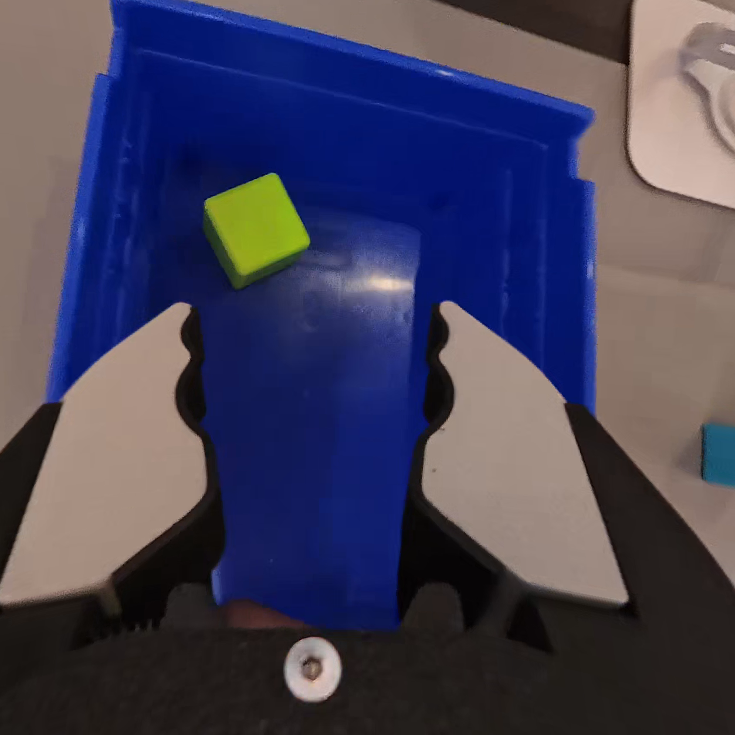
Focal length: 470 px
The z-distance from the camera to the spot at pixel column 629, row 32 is 376 millimeters.
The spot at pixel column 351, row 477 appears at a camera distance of 283 millimeters.
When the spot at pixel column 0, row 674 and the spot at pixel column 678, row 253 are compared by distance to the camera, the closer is the spot at pixel column 0, row 674.
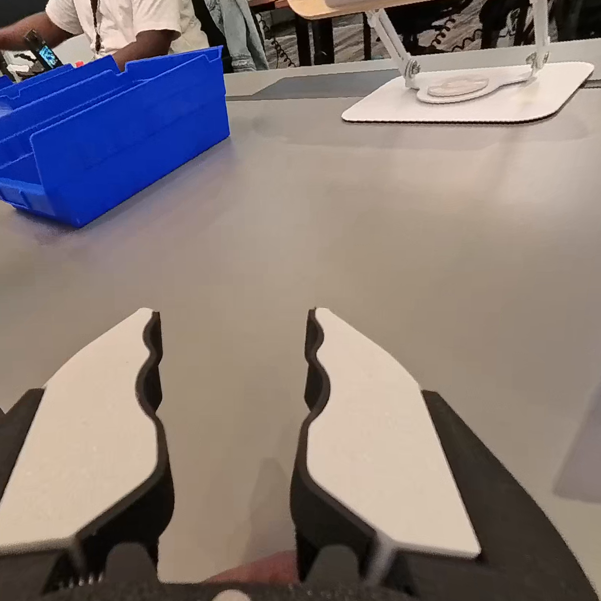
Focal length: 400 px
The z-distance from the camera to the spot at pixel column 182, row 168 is 518 millimeters.
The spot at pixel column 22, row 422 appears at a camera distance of 71 millimeters.
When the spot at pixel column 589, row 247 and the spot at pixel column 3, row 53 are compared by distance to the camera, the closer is the spot at pixel column 589, row 247.
